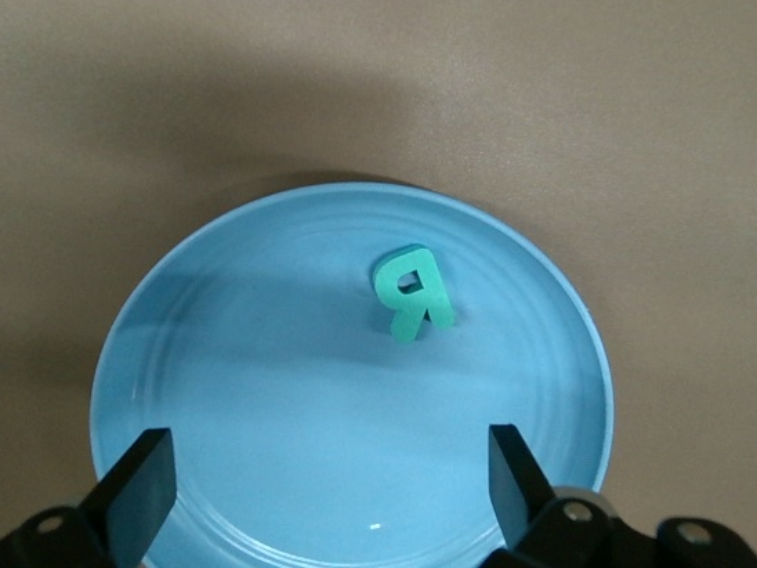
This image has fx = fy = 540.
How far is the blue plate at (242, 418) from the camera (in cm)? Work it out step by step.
Actual size ≈ 18.8 cm
Edges: (96, 375), (609, 375)
Apparent size = 609 − 96 = 513 px
Distance = focal length × actual size / apparent size = 540 × 18.8 / 513 = 19.8 cm
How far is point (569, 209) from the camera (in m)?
0.210
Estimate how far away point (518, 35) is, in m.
0.196
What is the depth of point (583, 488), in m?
0.203
